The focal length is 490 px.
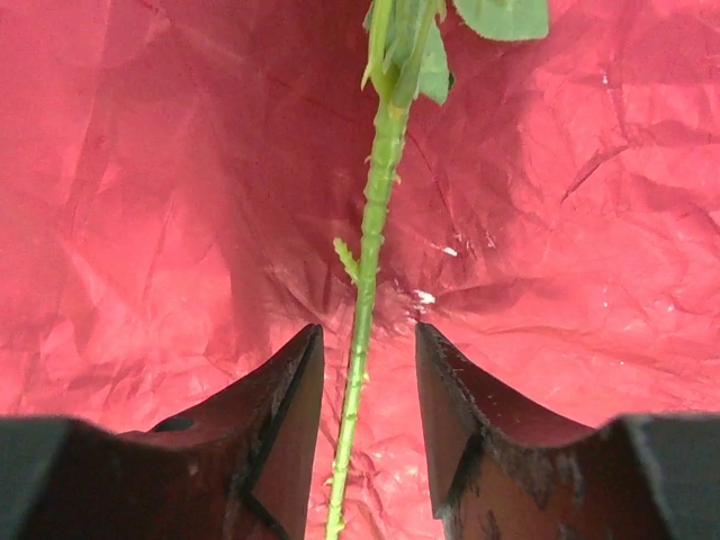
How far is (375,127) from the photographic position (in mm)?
125

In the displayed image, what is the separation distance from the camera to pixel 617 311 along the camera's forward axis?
146mm

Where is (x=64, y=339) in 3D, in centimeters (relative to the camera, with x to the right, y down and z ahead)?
(-10.0, 2.4, 16.6)

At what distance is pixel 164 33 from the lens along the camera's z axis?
123 millimetres

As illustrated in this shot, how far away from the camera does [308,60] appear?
0.123m

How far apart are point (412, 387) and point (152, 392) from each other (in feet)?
0.303

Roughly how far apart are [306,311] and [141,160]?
0.065 m

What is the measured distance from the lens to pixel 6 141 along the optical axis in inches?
5.45

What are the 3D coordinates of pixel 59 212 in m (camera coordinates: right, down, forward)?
(-0.090, -0.017, 0.147)

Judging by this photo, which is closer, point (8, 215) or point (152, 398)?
point (8, 215)

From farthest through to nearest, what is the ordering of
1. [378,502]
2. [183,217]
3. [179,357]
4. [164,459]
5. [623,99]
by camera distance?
[378,502]
[179,357]
[183,217]
[623,99]
[164,459]

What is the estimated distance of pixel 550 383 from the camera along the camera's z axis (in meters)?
0.160

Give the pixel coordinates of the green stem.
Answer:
(371,225)

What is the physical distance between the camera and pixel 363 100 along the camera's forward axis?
12.6cm

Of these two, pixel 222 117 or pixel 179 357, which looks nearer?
pixel 222 117

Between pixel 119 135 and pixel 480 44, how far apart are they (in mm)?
99

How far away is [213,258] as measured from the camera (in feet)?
0.492

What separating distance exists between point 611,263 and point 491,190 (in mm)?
43
